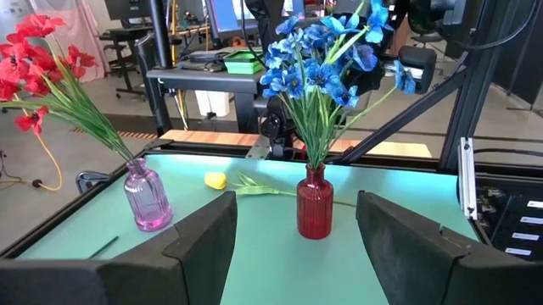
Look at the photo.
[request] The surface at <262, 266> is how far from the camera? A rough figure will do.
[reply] 16 inches
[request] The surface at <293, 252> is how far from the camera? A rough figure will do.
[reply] 17 inches
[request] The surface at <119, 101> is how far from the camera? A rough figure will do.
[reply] 155 inches
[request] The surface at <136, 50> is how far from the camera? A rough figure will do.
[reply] 84 inches
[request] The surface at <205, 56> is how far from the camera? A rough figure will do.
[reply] 44 inches
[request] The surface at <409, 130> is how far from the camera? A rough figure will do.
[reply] 104 inches
